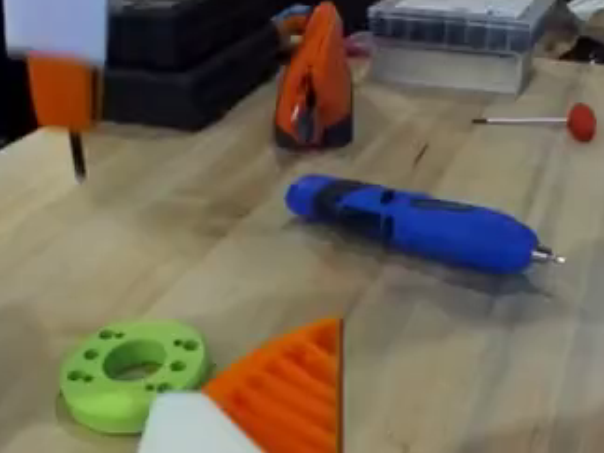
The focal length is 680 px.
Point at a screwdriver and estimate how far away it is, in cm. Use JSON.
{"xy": [466, 235], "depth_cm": 48.4}
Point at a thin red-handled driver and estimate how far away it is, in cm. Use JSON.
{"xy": [582, 118], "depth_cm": 68.8}
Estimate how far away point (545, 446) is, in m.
0.37
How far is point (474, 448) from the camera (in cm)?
37.3
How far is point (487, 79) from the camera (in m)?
0.79
